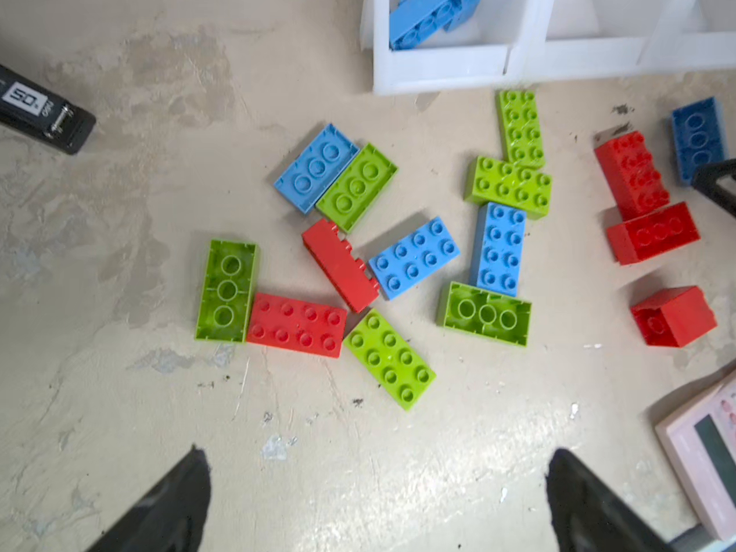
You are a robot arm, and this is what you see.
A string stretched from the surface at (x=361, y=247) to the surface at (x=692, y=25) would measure 39.2 centimetres.
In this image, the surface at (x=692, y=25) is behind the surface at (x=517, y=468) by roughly 6.0 centimetres.
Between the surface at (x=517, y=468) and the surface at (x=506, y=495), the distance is 1.9 centimetres.
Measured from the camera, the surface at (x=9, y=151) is 28.0 centimetres away.
